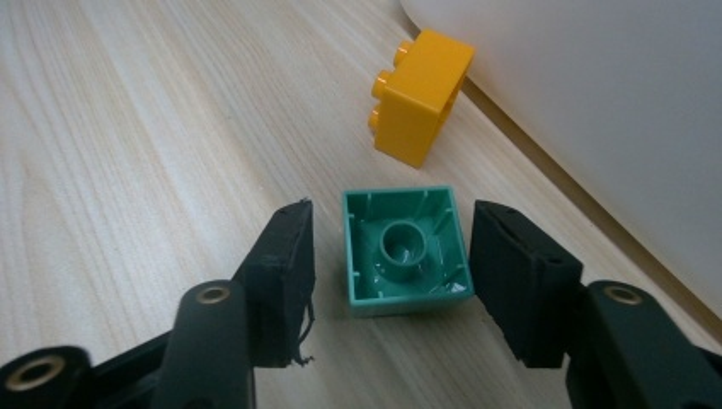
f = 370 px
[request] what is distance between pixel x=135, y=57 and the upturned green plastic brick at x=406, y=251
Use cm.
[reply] about 13.8 cm
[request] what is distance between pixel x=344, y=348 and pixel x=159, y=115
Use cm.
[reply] about 10.9 cm
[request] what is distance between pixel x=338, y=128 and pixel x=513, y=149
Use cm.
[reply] about 6.7 cm
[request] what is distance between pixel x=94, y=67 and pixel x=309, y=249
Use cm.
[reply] about 13.1 cm
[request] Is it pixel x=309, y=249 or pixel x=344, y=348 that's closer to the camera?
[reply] pixel x=309, y=249
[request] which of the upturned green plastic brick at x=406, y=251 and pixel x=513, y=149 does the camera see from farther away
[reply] pixel x=513, y=149
